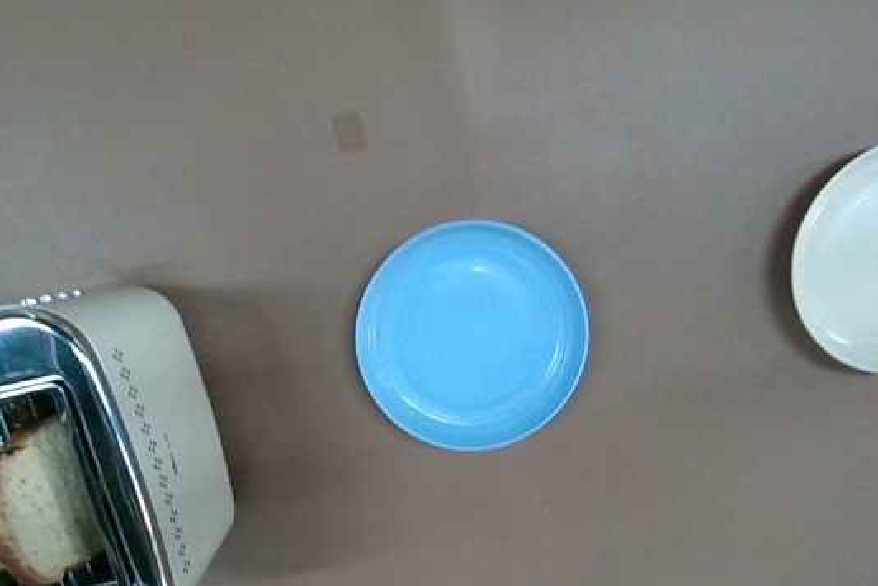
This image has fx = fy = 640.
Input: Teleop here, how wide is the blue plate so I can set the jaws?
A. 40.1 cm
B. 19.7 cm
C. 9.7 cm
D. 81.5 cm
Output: B
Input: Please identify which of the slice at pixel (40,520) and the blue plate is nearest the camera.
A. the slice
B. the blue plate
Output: A
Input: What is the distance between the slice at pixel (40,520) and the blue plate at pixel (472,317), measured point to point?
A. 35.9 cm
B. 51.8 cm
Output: A
